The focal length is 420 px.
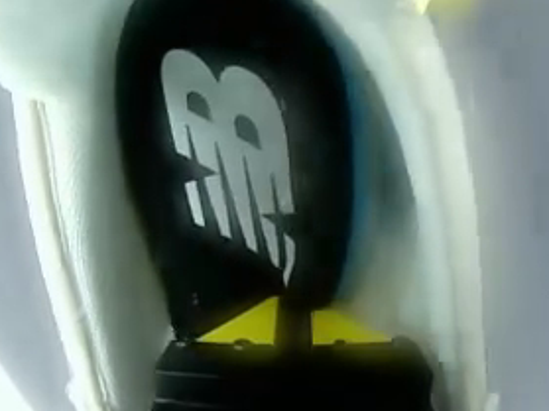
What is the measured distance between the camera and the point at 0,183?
0.159 m

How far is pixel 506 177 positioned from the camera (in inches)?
5.09

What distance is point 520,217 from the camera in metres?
0.133

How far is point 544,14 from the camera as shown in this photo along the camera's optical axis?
10.8 centimetres

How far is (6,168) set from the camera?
6.12 inches

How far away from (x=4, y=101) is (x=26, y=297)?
0.096 m

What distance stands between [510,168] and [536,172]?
0.011 m

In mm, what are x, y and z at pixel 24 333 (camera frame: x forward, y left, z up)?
(190, 135, -74)

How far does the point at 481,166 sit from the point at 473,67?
3.4 cm

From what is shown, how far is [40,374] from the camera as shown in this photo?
201 millimetres

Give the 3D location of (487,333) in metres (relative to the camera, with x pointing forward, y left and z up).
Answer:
(0.152, -0.087, -0.056)

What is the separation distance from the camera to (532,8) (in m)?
0.108

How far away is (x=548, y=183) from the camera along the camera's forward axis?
128 mm

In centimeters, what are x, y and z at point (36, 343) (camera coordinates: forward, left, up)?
(19.1, 12.8, -7.9)

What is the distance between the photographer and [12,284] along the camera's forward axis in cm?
17.8
